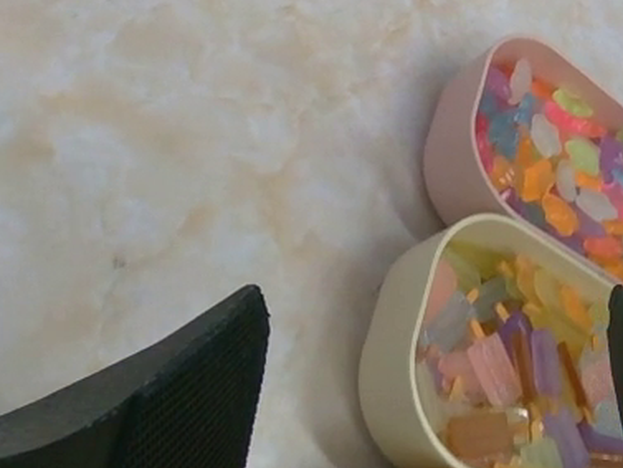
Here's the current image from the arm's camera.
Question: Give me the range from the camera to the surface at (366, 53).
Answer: 32.7 cm

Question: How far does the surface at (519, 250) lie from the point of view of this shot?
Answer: 29.0 cm

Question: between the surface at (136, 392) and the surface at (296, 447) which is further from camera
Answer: The surface at (296, 447)

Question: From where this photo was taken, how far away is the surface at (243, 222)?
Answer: 27.4 cm

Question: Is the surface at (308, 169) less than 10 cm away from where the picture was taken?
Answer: No

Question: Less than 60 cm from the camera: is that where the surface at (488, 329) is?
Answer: Yes

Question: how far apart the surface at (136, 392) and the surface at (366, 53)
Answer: 25.8 cm

